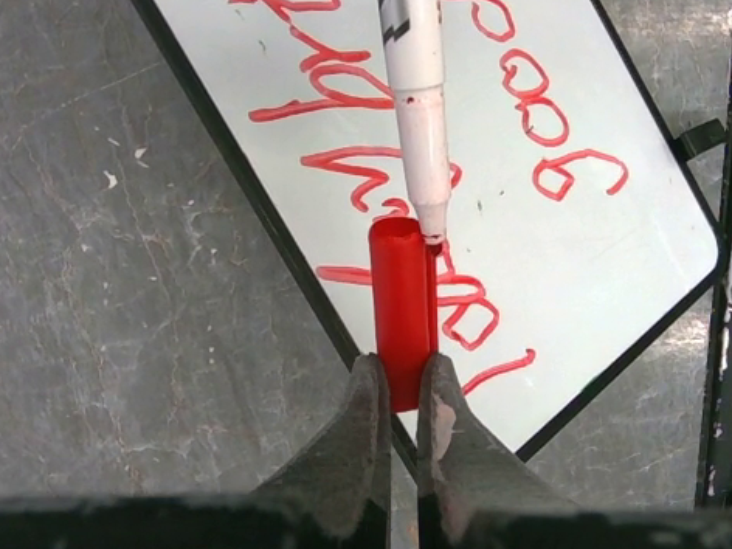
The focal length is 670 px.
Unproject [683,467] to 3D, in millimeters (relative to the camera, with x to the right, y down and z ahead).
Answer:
(182, 111, 369)

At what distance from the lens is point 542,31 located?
0.990 ft

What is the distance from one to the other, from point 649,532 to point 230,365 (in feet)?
1.312

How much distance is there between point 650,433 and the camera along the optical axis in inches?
14.57

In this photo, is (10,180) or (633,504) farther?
(10,180)

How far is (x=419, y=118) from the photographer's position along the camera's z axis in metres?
0.114

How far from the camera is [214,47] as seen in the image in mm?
232

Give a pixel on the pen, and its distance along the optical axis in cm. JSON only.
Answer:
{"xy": [413, 51], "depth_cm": 10.8}

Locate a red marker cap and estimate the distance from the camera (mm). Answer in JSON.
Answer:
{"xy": [402, 307], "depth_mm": 132}

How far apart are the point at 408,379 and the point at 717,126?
27.1 centimetres

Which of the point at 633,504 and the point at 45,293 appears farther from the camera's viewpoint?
the point at 45,293

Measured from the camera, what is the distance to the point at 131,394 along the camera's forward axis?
43.5 cm

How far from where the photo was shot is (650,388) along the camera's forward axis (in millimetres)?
366

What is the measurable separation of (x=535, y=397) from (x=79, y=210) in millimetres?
305

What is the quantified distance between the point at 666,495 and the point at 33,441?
401 millimetres

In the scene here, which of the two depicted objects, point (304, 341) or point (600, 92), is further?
point (304, 341)

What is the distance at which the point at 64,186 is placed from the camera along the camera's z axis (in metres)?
0.422

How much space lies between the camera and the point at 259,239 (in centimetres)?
40.1

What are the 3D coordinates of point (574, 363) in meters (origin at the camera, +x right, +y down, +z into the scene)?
(0.085, 0.036, 0.267)
